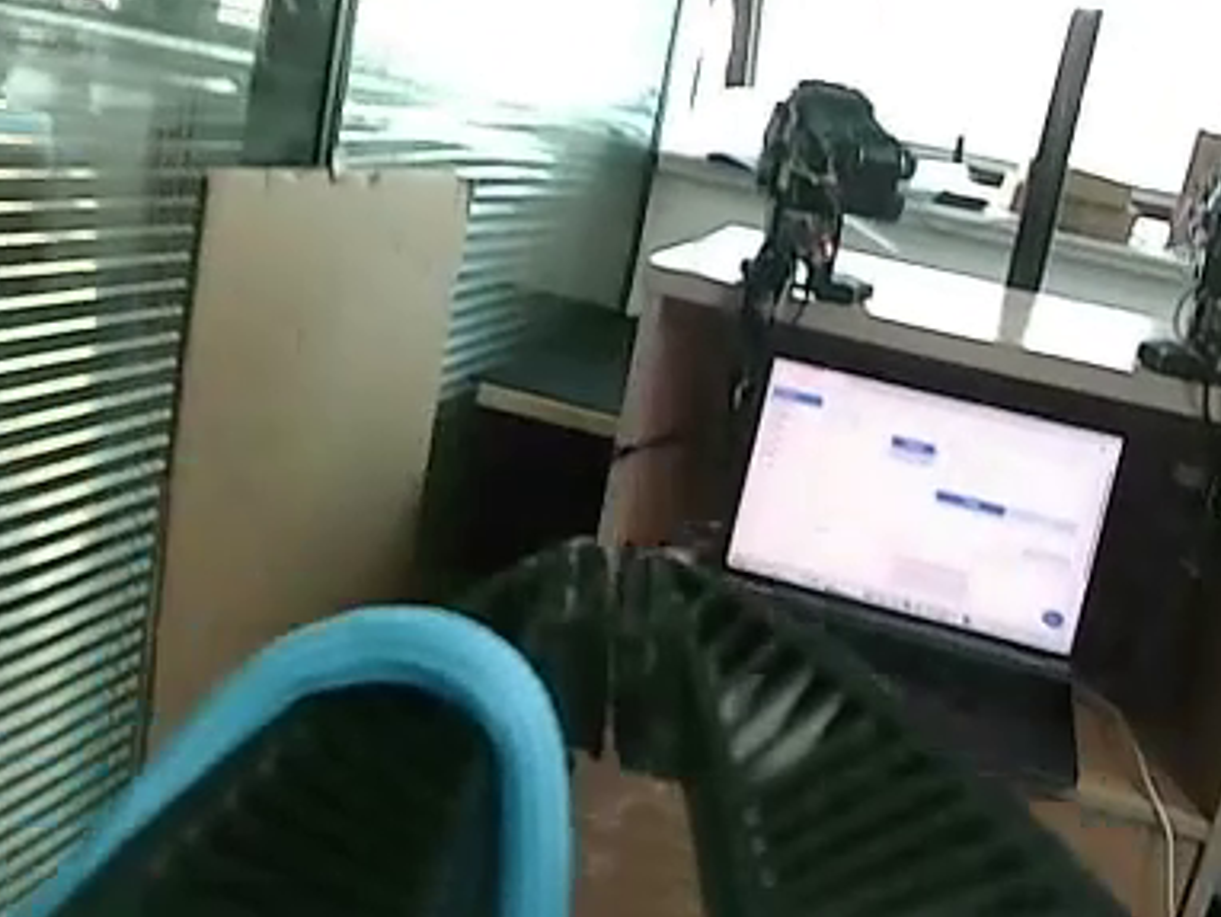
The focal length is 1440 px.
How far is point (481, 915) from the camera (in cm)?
10.4
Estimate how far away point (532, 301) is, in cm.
223.0
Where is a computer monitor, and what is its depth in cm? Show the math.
Location: (909, 503)
Edges: (750, 465), (1095, 548)
Span in the image = √((1095 - 750)² + (548 - 465)²) = 355 px
Physical span ≈ 38.5 cm
Depth = focal length · physical span / span in the image = 1440 · 38.5 / 355 = 156.2 cm
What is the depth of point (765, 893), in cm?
9.5
